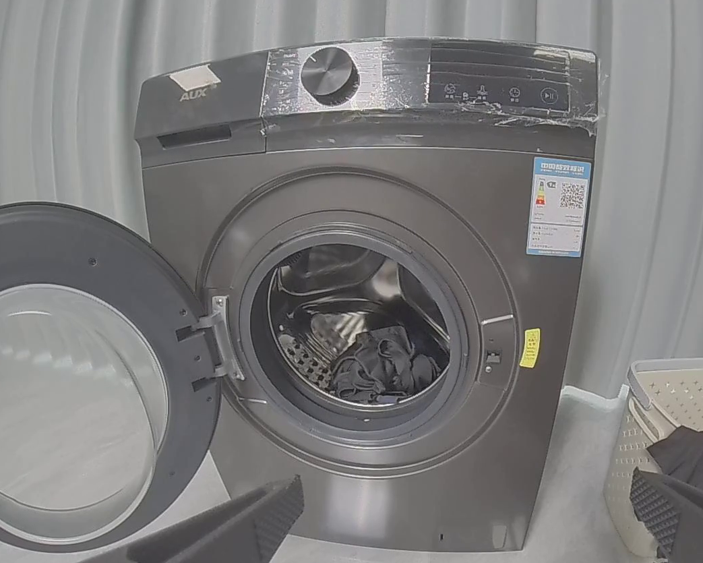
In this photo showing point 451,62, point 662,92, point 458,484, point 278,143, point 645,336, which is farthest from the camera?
point 645,336

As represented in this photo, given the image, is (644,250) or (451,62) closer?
(451,62)

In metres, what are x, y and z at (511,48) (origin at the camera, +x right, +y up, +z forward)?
(0.155, 0.258, 0.311)

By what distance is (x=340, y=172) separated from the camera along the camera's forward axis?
40.7 cm

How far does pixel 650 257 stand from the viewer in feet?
2.51

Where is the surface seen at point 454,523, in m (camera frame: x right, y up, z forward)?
(0.160, -0.435, 0.523)

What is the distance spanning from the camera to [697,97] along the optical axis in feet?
1.94

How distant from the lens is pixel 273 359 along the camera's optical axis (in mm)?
574

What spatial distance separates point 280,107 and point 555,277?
377mm

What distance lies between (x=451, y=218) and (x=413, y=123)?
114 mm

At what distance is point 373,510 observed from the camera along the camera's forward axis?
1.825 feet

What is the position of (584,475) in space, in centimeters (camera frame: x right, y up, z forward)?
(55.6, -49.6, 66.0)

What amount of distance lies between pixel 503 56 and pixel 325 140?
21.7cm

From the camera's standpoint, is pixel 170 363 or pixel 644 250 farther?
pixel 644 250

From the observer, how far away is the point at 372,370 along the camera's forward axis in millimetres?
587

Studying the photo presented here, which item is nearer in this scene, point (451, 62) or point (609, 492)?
point (451, 62)

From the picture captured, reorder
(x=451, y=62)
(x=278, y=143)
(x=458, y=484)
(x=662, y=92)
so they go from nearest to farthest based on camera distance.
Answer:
(x=451, y=62), (x=278, y=143), (x=458, y=484), (x=662, y=92)

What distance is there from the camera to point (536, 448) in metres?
0.43

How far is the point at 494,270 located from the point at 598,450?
0.77 metres

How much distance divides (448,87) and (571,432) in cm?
96.5

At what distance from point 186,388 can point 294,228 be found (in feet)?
0.88

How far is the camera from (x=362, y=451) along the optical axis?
521 millimetres

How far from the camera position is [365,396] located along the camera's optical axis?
1.908ft
